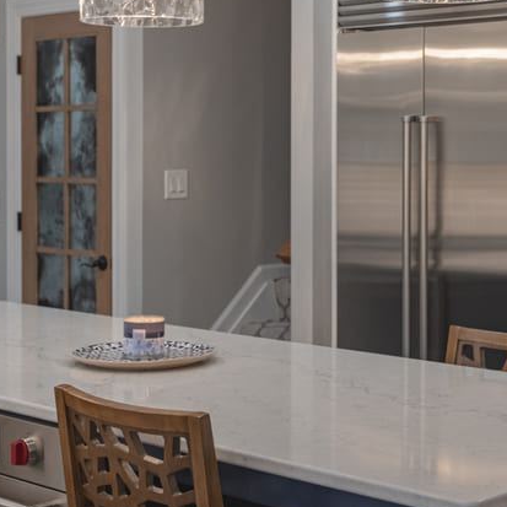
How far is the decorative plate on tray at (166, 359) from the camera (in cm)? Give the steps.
Edges: (72, 356), (214, 353)
Actual span ≈ 31.9 cm
Span in the image = √((214 − 72)² + (356 − 353)²) = 142 px
Focal length ≈ 1290 px
Distance = focal length × actual span / span in the image = 1290 × 31.9 / 142 = 289.8 cm
